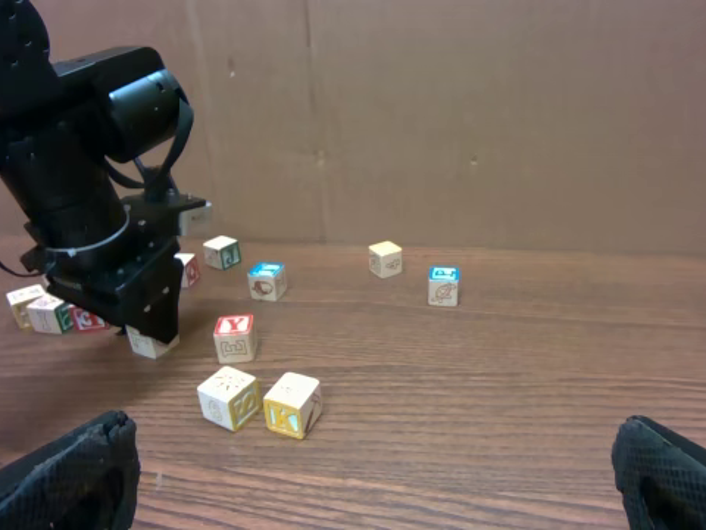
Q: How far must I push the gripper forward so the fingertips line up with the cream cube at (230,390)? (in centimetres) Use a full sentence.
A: Counting only the direction the gripper points, the cream cube at (230,390) is ahead of the jaw tips by 19.5 cm.
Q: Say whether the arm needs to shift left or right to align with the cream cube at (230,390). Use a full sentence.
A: Relative to my fingers, the cream cube at (230,390) is on my left.
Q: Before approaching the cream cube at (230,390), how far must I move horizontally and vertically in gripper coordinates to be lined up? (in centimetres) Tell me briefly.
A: Move 11.2 cm to the left and 15.0 cm down.
